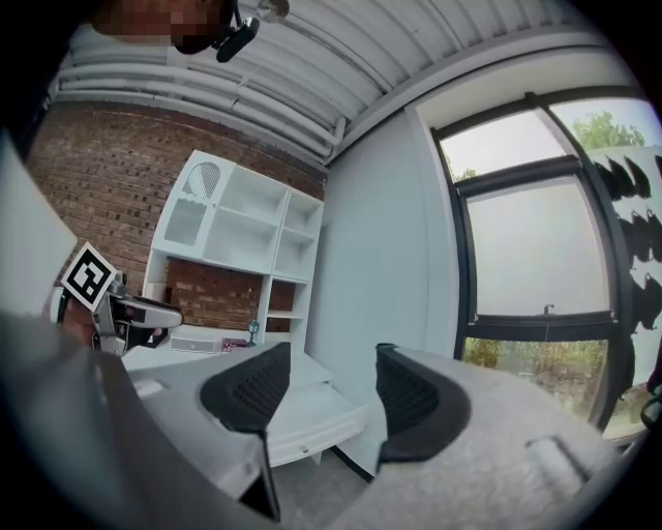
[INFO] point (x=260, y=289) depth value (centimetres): 119.2
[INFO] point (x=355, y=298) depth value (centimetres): 96.8
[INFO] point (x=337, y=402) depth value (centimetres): 58.4
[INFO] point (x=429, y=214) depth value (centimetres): 68.5
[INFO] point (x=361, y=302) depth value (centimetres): 92.0
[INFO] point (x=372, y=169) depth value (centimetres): 112.8
